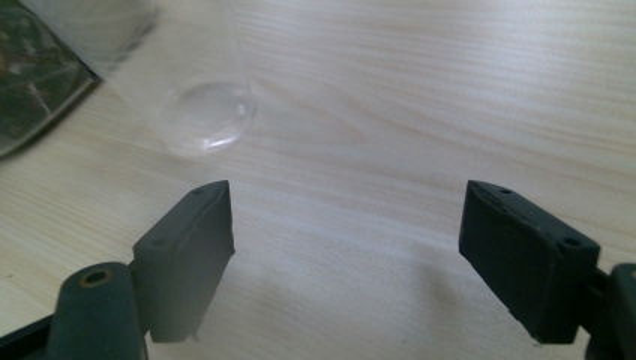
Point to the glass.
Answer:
(206, 116)

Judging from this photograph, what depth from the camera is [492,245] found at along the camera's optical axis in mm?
82

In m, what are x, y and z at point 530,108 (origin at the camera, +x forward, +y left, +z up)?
(0.158, -0.104, 0.034)

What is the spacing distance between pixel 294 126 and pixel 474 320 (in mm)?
112

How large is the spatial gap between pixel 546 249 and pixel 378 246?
0.069 m

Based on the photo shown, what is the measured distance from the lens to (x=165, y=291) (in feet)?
0.212

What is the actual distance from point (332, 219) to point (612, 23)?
0.196 metres

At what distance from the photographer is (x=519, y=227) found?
2.87 inches

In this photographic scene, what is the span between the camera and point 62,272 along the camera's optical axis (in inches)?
5.21

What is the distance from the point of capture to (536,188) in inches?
5.40

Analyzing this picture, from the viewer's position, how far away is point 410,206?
137 mm

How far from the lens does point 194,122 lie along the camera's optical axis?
5.87 inches

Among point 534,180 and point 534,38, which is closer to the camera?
point 534,180

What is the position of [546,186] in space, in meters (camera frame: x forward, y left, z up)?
(0.137, -0.097, -0.003)

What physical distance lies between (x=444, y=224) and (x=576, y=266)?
6.9 cm

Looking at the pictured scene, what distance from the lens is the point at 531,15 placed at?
0.191 meters

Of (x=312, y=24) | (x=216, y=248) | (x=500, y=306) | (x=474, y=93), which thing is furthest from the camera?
(x=312, y=24)

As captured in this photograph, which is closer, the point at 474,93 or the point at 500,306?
the point at 500,306
